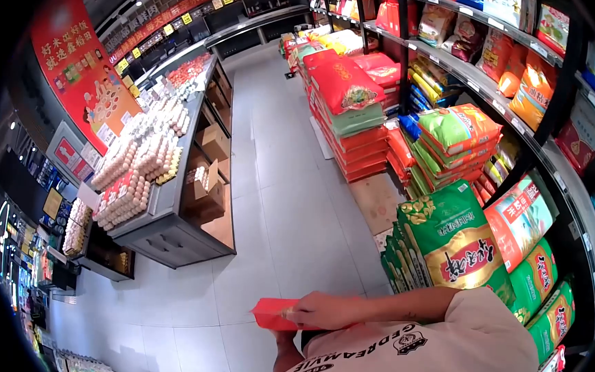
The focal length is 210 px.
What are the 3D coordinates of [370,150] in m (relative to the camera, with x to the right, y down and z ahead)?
(0.565, -0.273, 1.545)

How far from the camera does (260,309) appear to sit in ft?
1.29

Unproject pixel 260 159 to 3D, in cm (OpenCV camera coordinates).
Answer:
(-38.6, -27.4, 217.9)

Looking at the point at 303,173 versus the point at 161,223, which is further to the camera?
the point at 303,173

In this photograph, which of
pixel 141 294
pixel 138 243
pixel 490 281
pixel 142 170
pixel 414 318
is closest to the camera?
pixel 414 318

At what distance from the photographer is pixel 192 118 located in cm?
157.0

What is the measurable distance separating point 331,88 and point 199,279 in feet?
6.16

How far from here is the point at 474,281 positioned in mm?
486

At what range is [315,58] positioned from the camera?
5.364 feet

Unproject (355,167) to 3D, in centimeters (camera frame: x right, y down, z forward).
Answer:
(45.7, -14.6, 161.1)

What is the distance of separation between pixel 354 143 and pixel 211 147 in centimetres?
148.1

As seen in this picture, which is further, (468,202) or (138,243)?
(138,243)

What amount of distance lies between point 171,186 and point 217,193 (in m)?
0.63

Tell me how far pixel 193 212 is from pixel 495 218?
212.4cm

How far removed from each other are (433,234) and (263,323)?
2.211ft

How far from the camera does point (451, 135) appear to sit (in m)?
0.78

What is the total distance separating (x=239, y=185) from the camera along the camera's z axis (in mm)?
2062

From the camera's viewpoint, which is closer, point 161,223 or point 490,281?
point 490,281

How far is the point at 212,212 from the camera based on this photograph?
1.73 m

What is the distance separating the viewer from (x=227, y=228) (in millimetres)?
1753

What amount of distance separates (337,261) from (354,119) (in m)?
0.97

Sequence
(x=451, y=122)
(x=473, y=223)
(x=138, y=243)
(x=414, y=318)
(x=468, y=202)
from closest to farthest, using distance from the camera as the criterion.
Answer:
1. (x=414, y=318)
2. (x=473, y=223)
3. (x=468, y=202)
4. (x=451, y=122)
5. (x=138, y=243)

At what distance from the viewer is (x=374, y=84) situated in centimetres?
114.7
